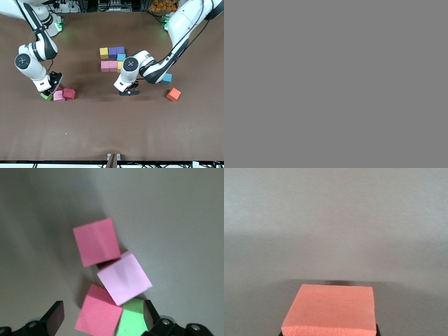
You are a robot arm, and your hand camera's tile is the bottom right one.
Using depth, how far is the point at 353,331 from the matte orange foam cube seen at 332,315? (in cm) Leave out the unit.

1.8

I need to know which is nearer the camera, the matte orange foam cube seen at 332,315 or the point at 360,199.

matte orange foam cube seen at 332,315

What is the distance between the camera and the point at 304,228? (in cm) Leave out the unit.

22.0

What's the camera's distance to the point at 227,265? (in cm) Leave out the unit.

22.9

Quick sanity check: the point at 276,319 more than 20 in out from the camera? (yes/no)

no

